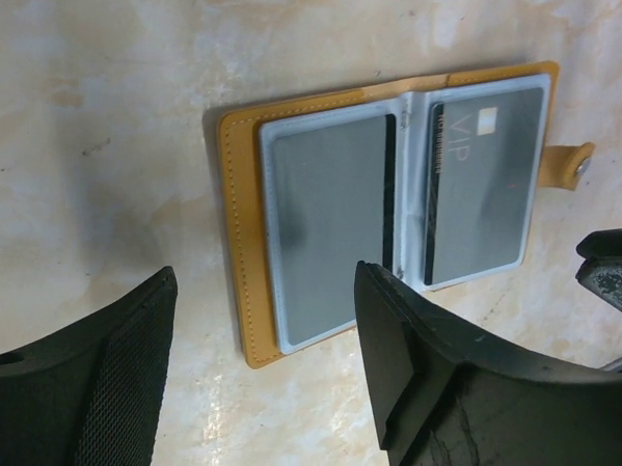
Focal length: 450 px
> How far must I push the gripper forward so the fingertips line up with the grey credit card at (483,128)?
Around 6.6 centimeters forward.
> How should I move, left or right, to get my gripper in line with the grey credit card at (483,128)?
Right for the grey credit card at (483,128).
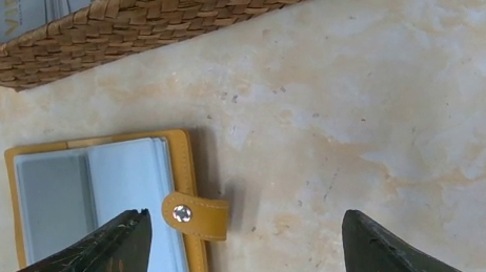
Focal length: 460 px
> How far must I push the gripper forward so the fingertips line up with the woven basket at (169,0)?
Around 9.5 centimeters forward.
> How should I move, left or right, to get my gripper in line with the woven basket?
Left for the woven basket.
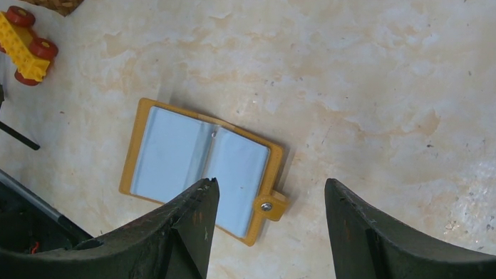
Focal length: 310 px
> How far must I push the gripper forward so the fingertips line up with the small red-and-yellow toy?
Around 25.4 centimeters forward.
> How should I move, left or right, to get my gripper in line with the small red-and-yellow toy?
Left for the small red-and-yellow toy.
